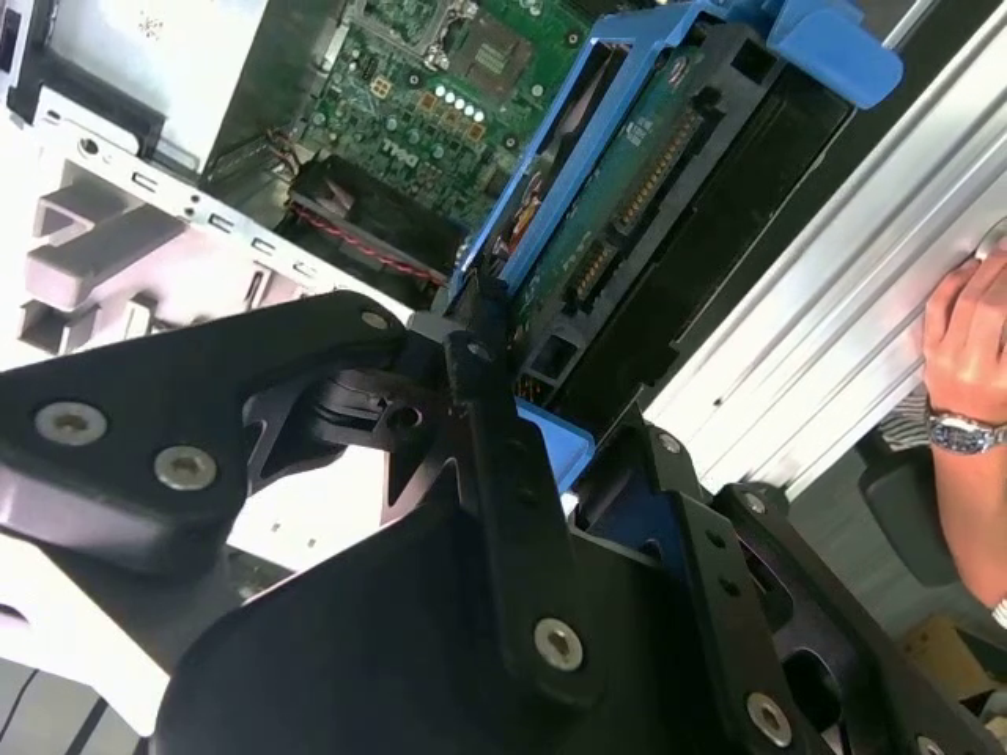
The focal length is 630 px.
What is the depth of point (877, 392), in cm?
54.8
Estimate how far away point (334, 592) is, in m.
0.069
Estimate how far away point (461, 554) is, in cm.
8.1
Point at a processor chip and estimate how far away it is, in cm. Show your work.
Location: (494, 54)
Opposite edges: (465, 40), (519, 75)
Apparent span = sqrt((519 - 465)**2 + (75 - 40)**2) = 64 px
Actual span ~ 4.1 cm
Distance = focal length * actual span / apparent span = 630 * 4.1 / 64 = 40.4 cm
